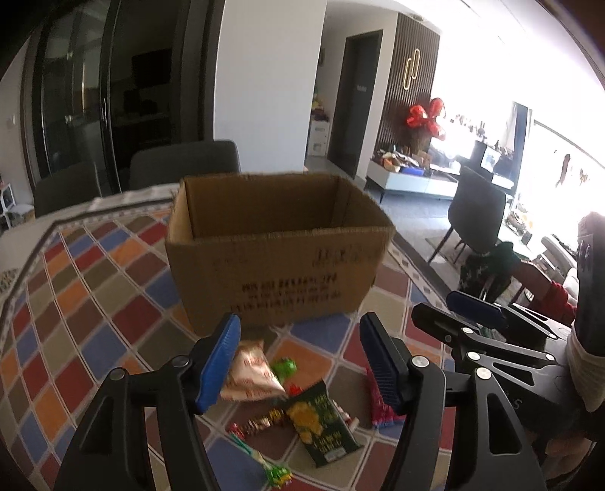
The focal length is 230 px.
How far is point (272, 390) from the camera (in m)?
0.211
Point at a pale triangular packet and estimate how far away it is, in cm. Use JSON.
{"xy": [252, 378], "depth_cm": 20.6}
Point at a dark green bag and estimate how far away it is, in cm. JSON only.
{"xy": [321, 423], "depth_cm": 18.4}
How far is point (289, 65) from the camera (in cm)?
102.1
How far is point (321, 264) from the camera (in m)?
0.232
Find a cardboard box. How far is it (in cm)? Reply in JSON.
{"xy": [276, 261], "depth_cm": 21.3}
